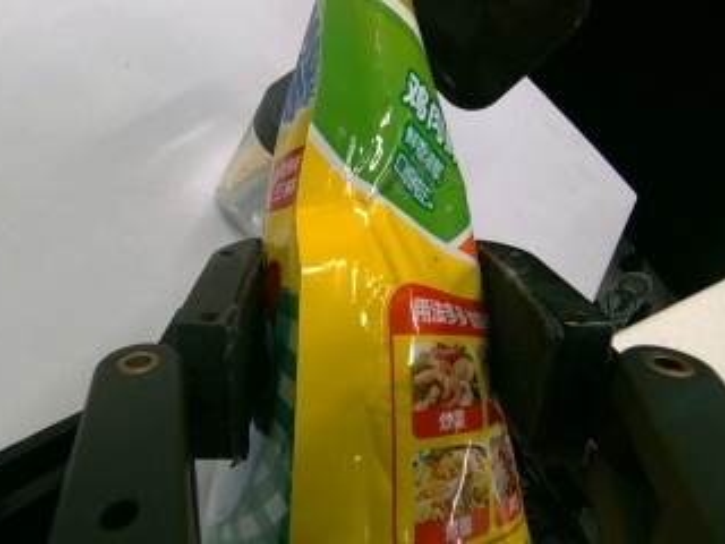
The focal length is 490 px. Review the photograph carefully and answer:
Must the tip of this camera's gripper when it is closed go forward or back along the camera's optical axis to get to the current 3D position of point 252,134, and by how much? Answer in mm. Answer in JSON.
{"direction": "forward", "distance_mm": 99}

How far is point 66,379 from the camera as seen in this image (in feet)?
0.646

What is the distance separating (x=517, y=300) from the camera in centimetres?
8.5

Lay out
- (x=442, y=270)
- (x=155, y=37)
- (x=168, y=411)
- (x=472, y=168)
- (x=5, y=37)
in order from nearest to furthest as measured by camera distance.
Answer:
(x=168, y=411), (x=442, y=270), (x=5, y=37), (x=155, y=37), (x=472, y=168)

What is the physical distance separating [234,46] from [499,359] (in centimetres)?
28.7

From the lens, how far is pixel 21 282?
20.0 cm

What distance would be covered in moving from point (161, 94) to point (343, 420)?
254 mm

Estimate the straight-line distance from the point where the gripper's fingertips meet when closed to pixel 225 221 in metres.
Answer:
0.168

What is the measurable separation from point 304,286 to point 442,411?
0.096 feet

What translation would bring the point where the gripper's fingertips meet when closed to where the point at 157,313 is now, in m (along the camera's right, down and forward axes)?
(-0.097, 0.018, 0.113)

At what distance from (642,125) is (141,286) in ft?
2.772

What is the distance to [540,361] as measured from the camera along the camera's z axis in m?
0.078

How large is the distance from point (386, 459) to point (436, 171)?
0.172 ft

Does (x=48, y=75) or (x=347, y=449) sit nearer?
(x=347, y=449)

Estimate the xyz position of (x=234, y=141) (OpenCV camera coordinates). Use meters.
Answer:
(-0.075, -0.076, 0.280)

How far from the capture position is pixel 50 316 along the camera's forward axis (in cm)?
20.2

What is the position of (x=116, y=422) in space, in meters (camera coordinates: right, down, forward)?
(-0.030, 0.019, 0.058)

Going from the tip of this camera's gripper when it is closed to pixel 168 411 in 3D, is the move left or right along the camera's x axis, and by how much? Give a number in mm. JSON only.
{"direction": "left", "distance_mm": 25}

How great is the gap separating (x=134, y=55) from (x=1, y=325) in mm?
165

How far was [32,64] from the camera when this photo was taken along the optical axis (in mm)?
235

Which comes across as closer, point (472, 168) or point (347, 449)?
point (347, 449)

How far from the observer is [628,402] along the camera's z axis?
0.227 ft

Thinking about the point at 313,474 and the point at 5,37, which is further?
the point at 5,37

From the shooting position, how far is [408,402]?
0.076m

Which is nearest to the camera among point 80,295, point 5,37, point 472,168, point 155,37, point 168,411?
point 168,411

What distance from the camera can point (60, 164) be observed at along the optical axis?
22.5 centimetres

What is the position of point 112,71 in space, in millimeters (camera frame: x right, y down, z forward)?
(-137, -110, 256)
